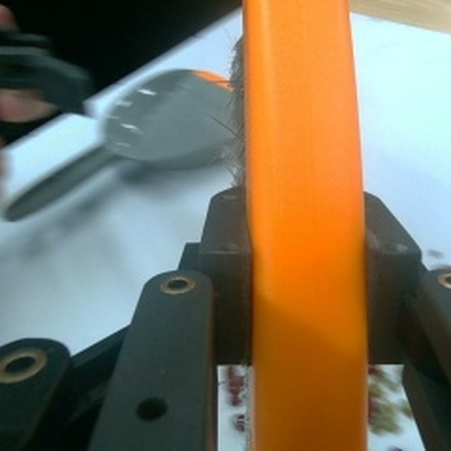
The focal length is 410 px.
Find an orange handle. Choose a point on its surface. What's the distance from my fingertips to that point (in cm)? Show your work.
Where the fingertips would meet: pixel (294, 249), depth ≈ 11.2 cm
Orange handle: pixel (309, 412), depth ≈ 7.5 cm
Ahead = object depth - fingertip depth = 7.5 - 11.2 = -3.7 cm
Right of the fingertips ≈ 0.0 cm
Down from the fingertips ≈ 2.8 cm
Total distance = √(ahead² + right² + down²) = √((-3.7)² + 0.0² + 2.8²) = 4.6 cm
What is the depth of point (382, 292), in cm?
7.9
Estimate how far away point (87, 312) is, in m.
0.287
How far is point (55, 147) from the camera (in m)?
0.449
